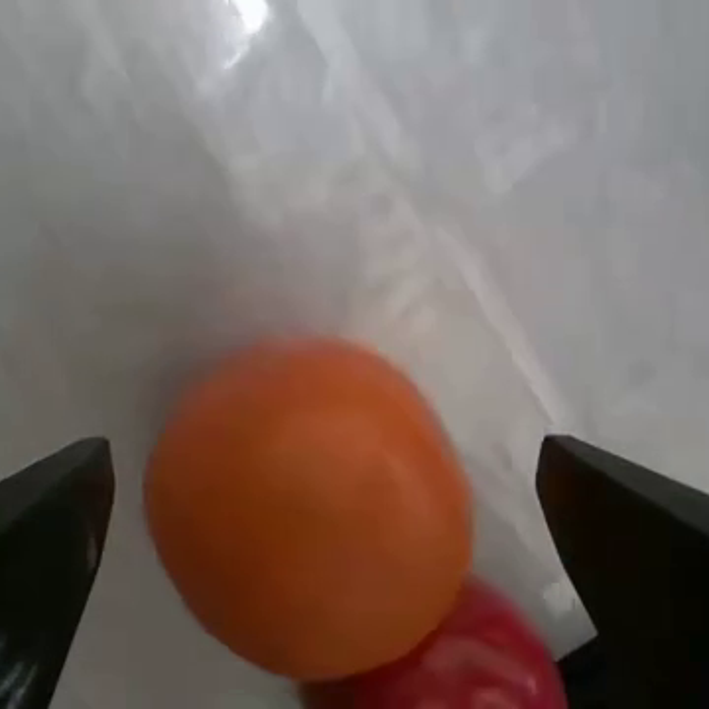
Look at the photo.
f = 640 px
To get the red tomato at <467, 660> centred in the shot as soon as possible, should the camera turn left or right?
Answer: right
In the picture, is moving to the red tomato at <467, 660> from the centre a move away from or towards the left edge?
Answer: away from
